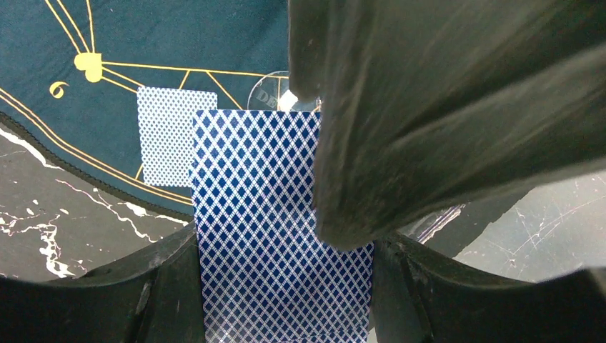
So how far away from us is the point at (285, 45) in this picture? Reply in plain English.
The point at (285, 45) lies at roughly 0.251 metres from the camera.
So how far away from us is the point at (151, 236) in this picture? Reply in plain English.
The point at (151, 236) lies at roughly 0.305 metres from the camera.
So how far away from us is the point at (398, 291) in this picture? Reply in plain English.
The point at (398, 291) lies at roughly 0.087 metres from the camera.
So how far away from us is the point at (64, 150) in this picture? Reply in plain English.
The point at (64, 150) lies at roughly 0.258 metres from the camera.
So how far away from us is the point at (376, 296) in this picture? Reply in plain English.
The point at (376, 296) lies at roughly 0.111 metres from the camera.
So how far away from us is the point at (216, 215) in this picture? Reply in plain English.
The point at (216, 215) lies at roughly 0.100 metres from the camera.
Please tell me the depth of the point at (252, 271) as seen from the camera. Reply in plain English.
The point at (252, 271) is at a depth of 0.108 metres.
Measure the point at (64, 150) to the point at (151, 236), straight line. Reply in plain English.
The Euclidean distance from the point at (64, 150) to the point at (151, 236) measures 0.107 metres.
